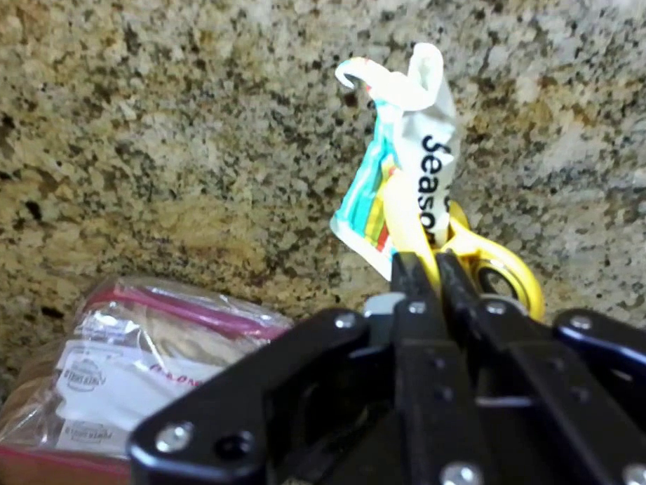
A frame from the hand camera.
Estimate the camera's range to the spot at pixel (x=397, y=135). Approximately 6.4 in.
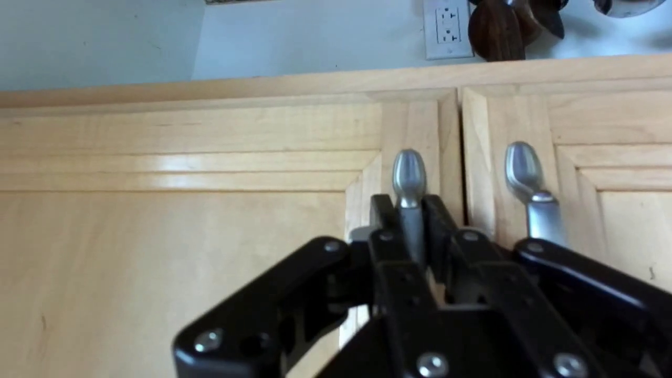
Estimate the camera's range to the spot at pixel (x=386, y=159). Approximately 7.5 in.
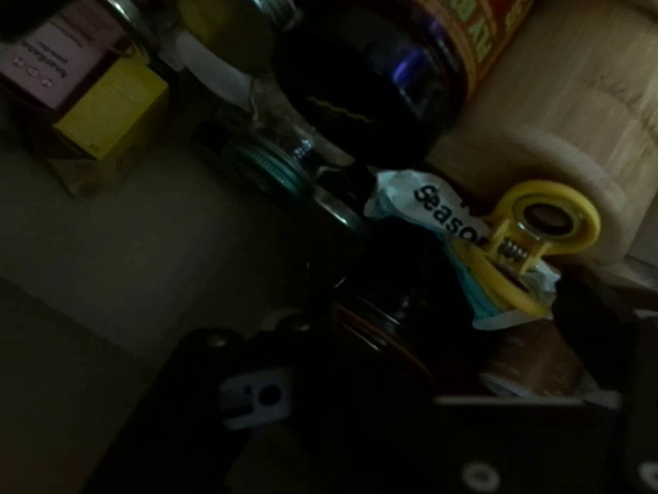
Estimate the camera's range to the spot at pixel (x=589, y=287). Approximately 5.4 in.
